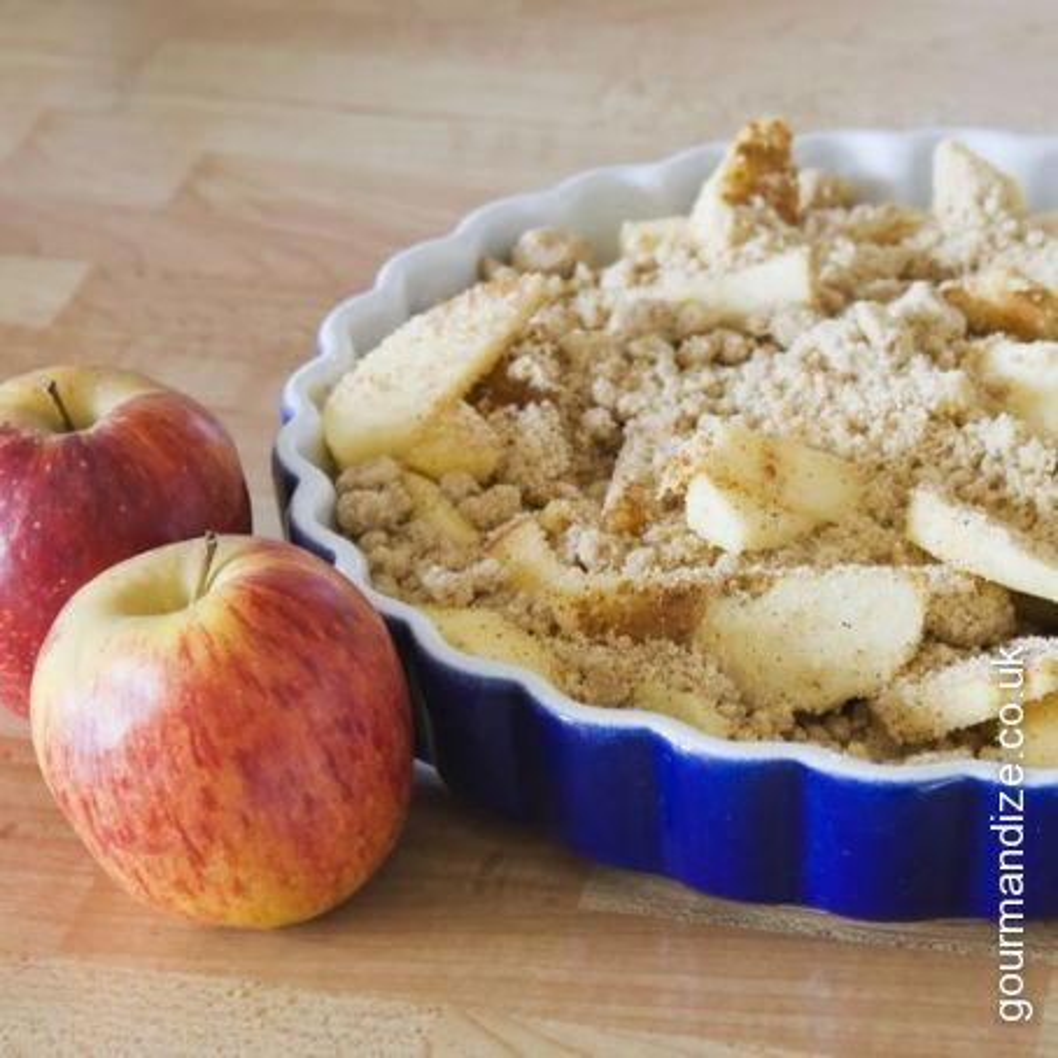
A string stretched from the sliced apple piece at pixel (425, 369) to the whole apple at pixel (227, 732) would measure 12.8 centimetres.
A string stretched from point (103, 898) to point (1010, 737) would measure 18.7 centimetres.
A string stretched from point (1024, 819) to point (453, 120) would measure 41.8 centimetres.
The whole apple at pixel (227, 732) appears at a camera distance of 68.8 centimetres.
